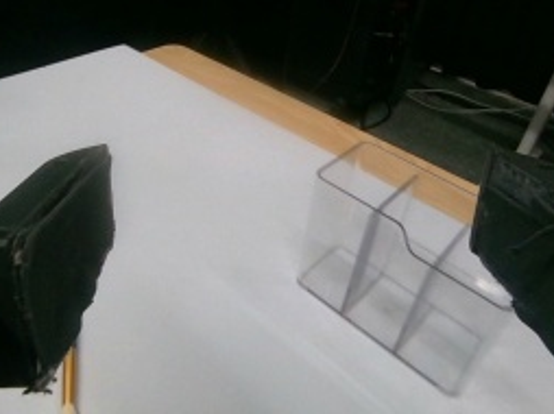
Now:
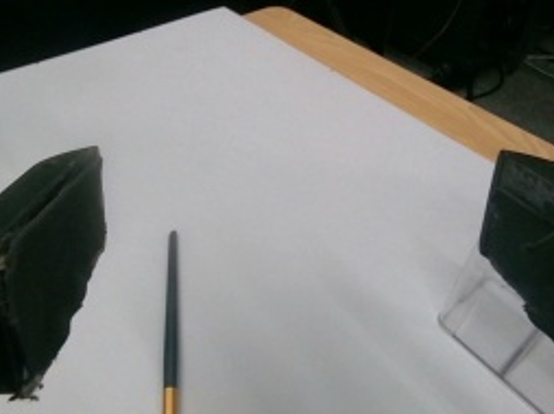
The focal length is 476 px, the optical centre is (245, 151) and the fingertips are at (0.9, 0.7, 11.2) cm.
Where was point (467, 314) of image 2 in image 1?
[322, 274]
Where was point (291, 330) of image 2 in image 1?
[180, 300]
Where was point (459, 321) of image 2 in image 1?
[315, 279]
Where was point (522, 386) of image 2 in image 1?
[359, 322]
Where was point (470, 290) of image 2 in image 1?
[322, 256]
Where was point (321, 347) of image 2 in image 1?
[204, 310]
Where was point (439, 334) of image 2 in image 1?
[297, 290]
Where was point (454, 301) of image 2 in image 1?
[310, 264]
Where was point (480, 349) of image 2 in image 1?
[329, 298]
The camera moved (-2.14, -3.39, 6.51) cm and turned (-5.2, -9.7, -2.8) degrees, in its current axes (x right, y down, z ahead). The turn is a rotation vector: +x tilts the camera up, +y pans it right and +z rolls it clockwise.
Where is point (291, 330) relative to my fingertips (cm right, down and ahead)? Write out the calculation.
Match in image 1: (180, 300)
Lens distortion: small
Without the rotation = (180, 300) rotated by (5.2, 9.7, 2.8) degrees = (256, 251)
Shift in y = 251 - 330 = -79 px
Pixels from centre = 251 - 151 = 100 px
Depth = (focal length * move down - pixels from centre * move ahead) / shift = (476 * (-3.39) - 100 * 6.51) / (-79) = (-1613.64 - 651) / (-79) = -2264.64 / (-79) = 28.7 cm
Right of the camera = (x - centre x) * depth / focal length = (291 - 245) * 28.7 / 476 = 2.8 cm
Down from the camera = (y - centre y) * depth / focal length = (330 - 151) * 28.7 / 476 = 10.8 cm
From the fingertips = (right, down, depth) - fingertips = (2.8, 10.8, 28.7) - (0.9, 0.7, 11.2) = (1.9, 10.1, 17.5) cm
Would the fingertips close on that exact spot? no
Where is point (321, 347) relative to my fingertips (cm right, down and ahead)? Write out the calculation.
Match in image 1: (204, 310)
Lens distortion: small
Without the rotation = (204, 310) rotated by (5.2, 9.7, 2.8) degrees = (278, 263)
Shift in y = 263 - 347 = -84 px
Pixels from centre = 263 - 151 = 112 px
Depth = (focal length * move down - pixels from centre * move ahead) / shift = (476 * (-3.39) - 112 * 6.51) / (-84) = (-1613.64 - 729.12) / (-84) = -2342.76 / (-84) = 27.9 cm
Right of the camera = (x - centre x) * depth / focal length = (321 - 245) * 27.9 / 476 = 4.5 cm
Down from the camera = (y - centre y) * depth / focal length = (347 - 151) * 27.9 / 476 = 11.5 cm
From the fingertips = (right, down, depth) - fingertips = (4.5, 11.5, 27.9) - (0.9, 0.7, 11.2) = (3.6, 10.8, 16.7) cm
Would the fingertips close on that exact spot? no
